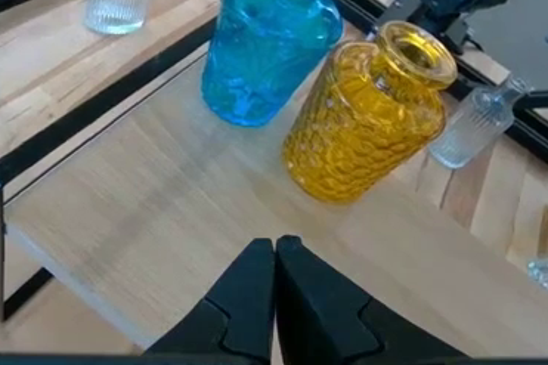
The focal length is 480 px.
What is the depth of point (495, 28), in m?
2.843
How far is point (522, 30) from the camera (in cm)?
266.5
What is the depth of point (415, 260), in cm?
29.6
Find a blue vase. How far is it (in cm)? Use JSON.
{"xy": [279, 27], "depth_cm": 25.3}
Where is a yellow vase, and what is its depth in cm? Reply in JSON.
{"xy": [371, 118], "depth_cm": 24.5}
